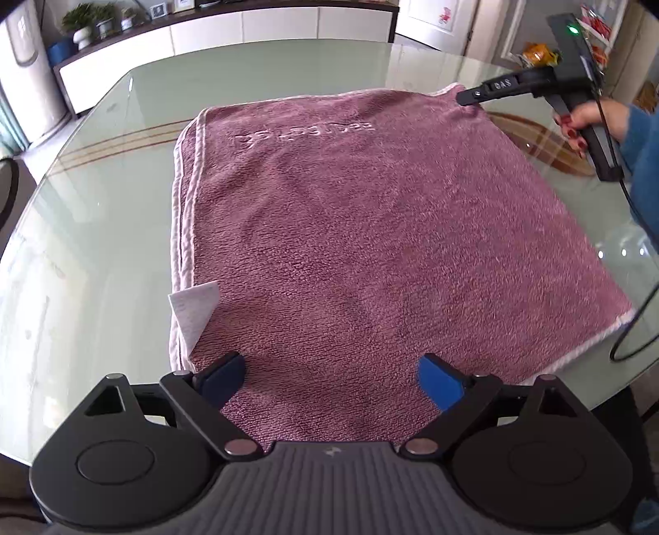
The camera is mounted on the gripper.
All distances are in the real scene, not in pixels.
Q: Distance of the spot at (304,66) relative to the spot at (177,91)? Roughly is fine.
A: 17 cm
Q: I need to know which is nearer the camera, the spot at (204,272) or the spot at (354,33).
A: the spot at (204,272)
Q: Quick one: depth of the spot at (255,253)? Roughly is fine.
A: 19 cm
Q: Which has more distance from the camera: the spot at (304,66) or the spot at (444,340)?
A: the spot at (304,66)
